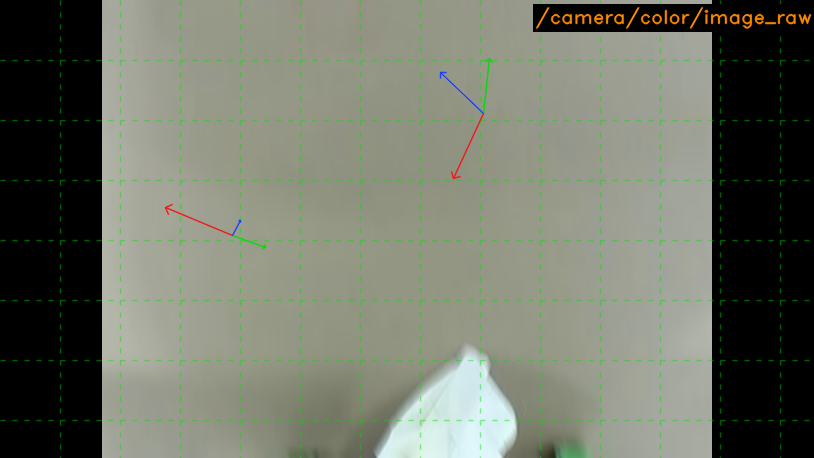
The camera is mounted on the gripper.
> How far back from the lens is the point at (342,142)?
11.5 cm
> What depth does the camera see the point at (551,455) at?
14.0 cm
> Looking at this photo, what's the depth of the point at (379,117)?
11.3 cm
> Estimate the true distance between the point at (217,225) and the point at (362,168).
2.8 cm
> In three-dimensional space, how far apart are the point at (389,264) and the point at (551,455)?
5.7 cm
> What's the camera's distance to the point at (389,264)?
12.3 cm
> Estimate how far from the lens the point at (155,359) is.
13.1 cm
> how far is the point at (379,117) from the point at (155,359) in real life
6.6 cm
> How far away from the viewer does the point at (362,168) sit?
11.7 cm
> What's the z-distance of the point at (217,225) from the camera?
12.1 cm
